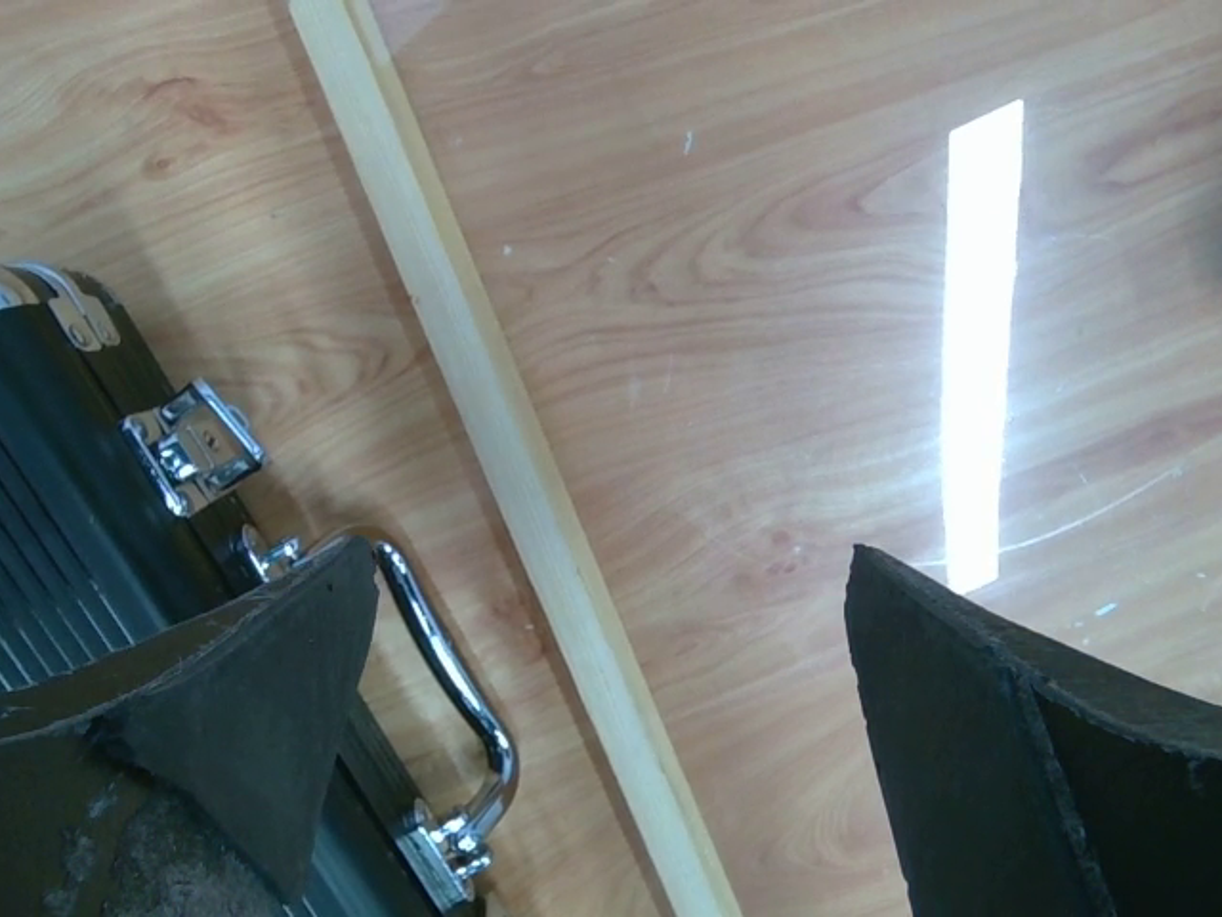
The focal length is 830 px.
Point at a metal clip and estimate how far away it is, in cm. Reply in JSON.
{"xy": [203, 453], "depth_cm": 21.0}
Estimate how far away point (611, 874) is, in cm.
28.7
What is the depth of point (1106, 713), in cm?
7.8
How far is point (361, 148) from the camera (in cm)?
24.1
